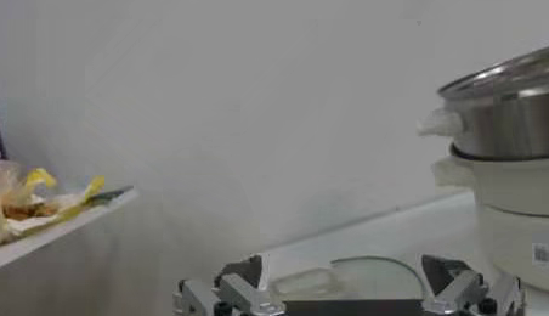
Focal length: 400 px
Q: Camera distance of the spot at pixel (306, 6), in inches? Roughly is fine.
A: about 29 in
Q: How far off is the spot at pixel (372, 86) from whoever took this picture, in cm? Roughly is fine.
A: about 74 cm
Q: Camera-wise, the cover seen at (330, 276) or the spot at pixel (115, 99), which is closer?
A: the cover seen at (330, 276)
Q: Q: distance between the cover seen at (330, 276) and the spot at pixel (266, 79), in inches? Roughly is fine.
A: about 16 in
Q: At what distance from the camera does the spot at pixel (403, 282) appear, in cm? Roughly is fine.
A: about 50 cm
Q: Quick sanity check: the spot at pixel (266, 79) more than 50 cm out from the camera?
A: yes
